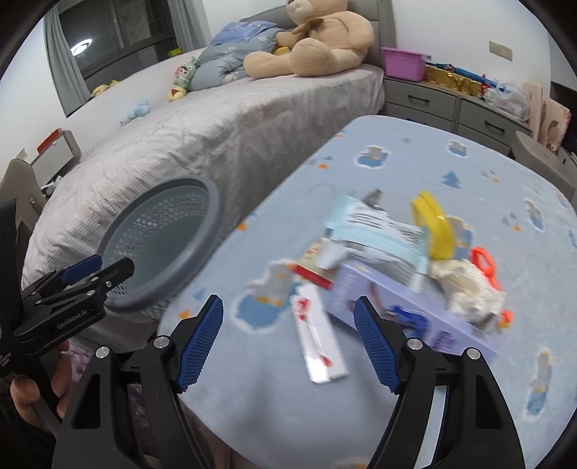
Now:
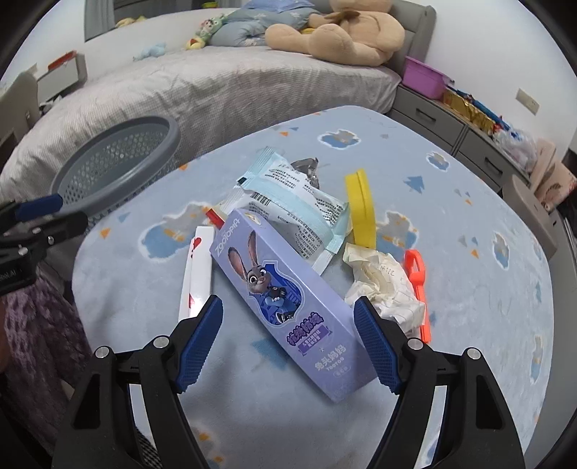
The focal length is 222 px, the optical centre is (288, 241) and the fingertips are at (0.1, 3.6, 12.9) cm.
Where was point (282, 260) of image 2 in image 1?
[406, 299]
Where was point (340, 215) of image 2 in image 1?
[421, 239]
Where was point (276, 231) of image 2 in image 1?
[380, 273]
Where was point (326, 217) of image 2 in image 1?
[412, 245]
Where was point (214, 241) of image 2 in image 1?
[325, 298]
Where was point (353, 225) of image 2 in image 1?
[435, 245]
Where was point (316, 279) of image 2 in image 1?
[431, 304]
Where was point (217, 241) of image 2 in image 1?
[331, 297]
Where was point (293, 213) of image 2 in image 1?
[388, 251]
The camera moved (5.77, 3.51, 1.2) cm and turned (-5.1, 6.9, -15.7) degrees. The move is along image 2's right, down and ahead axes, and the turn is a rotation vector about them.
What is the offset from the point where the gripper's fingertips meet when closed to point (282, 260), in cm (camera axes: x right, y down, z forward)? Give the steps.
In image 1: (406, 299)
Lens distortion: too large to triangulate
Depth by eye ≈ 13.7 cm
Right of the camera = (x − centre x) × depth / focal length = (282 − 288) × 13.7 / 222 = -0.4 cm
Down from the camera = (y − centre y) × depth / focal length = (260 − 241) × 13.7 / 222 = 1.2 cm
Offset = (right, down, depth) − fingertips = (-0.4, 1.2, 13.7) − (0.1, 3.6, 12.9) = (-0.5, -2.4, 0.8) cm
Is that point where the fingertips would close? no
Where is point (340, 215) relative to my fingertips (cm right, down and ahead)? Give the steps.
In image 1: (421, 239)
Lens distortion: too large to triangulate
Depth by eye ≈ 18.9 cm
Right of the camera = (x − centre x) × depth / focal length = (340 − 288) × 18.9 / 222 = 4.4 cm
Down from the camera = (y − centre y) × depth / focal length = (215 − 241) × 18.9 / 222 = -2.2 cm
Offset = (right, down, depth) − fingertips = (4.4, -2.2, 18.9) − (0.1, 3.6, 12.9) = (4.3, -5.8, 6.0) cm
Is that point where the fingertips would close? no
